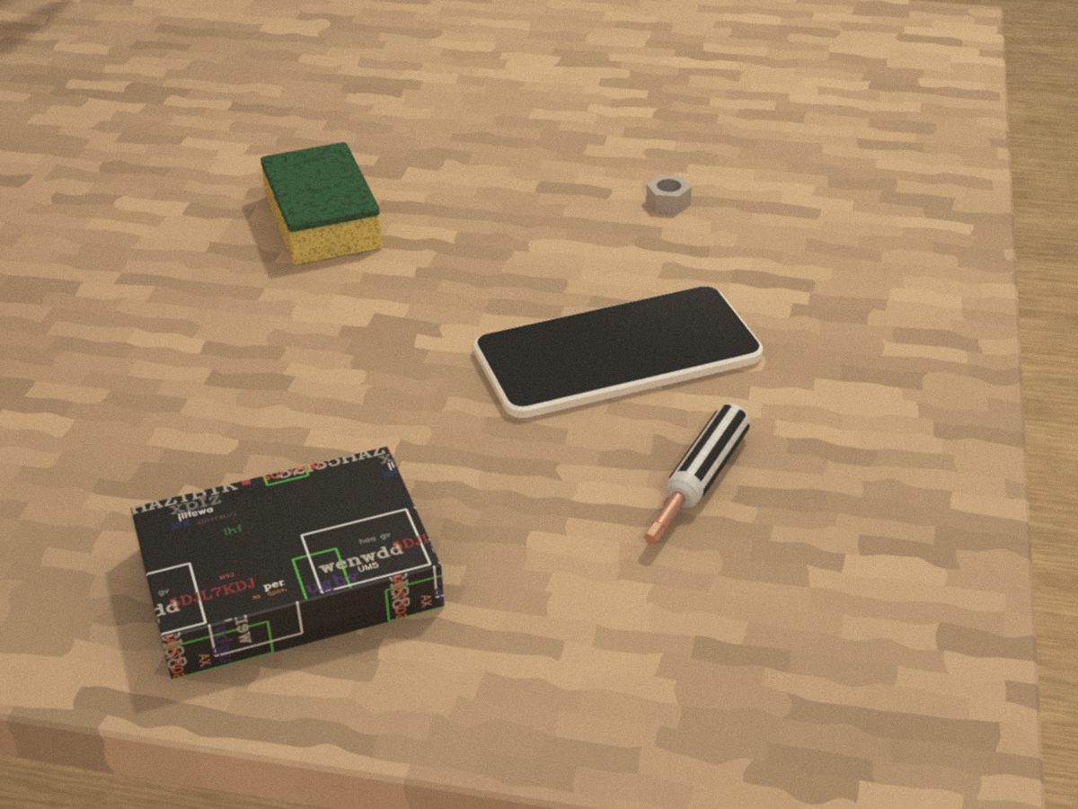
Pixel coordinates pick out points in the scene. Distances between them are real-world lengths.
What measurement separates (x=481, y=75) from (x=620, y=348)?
0.365 meters

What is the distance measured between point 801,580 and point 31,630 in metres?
0.372

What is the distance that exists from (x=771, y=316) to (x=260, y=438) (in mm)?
310

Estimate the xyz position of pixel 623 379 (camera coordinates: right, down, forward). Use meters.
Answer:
(0.048, -0.014, 0.889)

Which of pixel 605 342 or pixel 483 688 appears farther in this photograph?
pixel 605 342

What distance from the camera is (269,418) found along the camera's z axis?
879 mm

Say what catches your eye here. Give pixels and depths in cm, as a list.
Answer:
- sponge (322, 203): 99.5 cm
- screwdriver (701, 465): 81.6 cm

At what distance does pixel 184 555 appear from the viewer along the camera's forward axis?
755 mm

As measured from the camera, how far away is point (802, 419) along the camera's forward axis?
0.873 meters

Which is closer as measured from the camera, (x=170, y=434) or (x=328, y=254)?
(x=170, y=434)

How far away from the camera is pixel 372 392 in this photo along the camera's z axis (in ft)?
2.941

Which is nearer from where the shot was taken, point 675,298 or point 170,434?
point 170,434

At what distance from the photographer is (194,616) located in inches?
28.50

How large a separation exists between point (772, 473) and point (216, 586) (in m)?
0.295

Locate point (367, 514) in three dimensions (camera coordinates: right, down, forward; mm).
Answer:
(-84, 54, 775)

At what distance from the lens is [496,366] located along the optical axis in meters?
0.900

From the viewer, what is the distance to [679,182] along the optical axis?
41.06 inches

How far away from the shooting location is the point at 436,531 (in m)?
0.807
